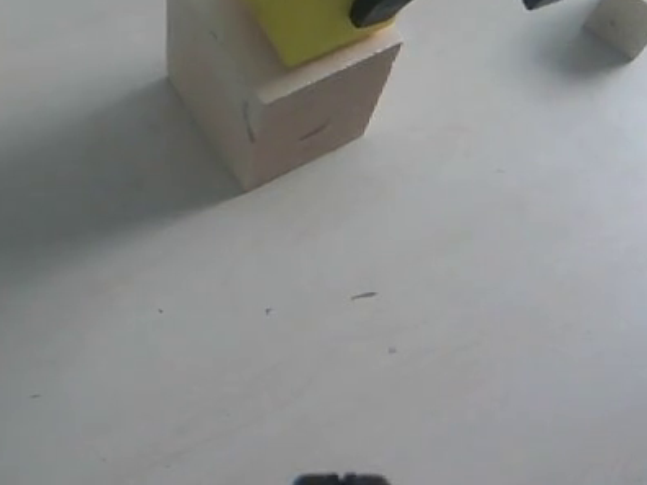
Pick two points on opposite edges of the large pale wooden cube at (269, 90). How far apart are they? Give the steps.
Actual size ≈ 10.8 cm
Opposite edges: (167, 55), (366, 125)
Size in the image = √((366 − 167)² + (125 − 55)²) = 211 px
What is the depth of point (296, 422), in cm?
38.5
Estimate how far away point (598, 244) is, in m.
0.455
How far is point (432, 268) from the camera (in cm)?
42.8
